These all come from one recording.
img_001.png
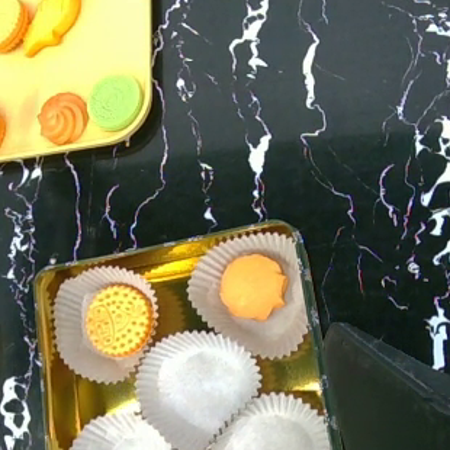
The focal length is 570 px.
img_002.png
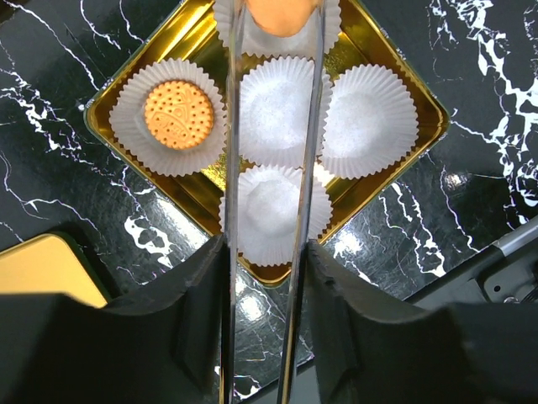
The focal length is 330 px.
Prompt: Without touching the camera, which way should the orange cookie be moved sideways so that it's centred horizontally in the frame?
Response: right

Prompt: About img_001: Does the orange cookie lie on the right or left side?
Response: left

